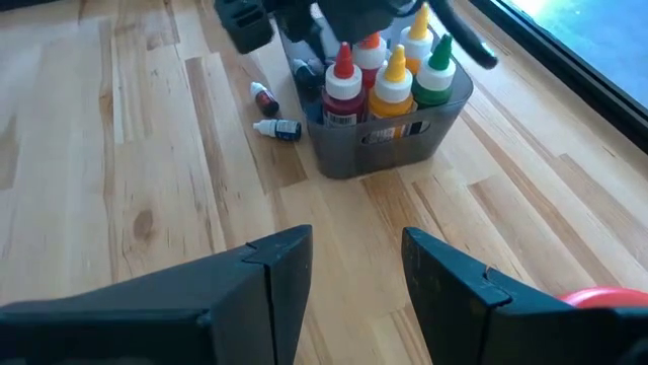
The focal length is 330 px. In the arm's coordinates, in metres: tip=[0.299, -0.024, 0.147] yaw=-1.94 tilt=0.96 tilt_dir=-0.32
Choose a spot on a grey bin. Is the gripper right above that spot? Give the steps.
Grey bin: pixel (390, 128)
Where the gripper would land: (359, 331)
Offset right in the image ≈ 0.028 m
Offset up in the image ≈ 0.129 m
Image right, in the arm's axes = (cos(yaw), sin(yaw)) = (cos(-1.94), sin(-1.94)) = (-0.361, -0.933)
Image up, in the arm's axes = (-sin(yaw), cos(yaw)) = (0.933, -0.361)
Move = offset right × image right + offset up × image up = 0.028 × (-0.361, -0.933) + 0.129 × (0.933, -0.361) = (0.110, -0.073) m
Goal = tip + move = (0.299, -0.024) + (0.110, -0.073) = (0.409, -0.097) m
Length of the move = √(0.110² + (-0.073)²) = 0.132 m
Lined up (within 0.02 m)? 0.132 ≥ 0.02, so no
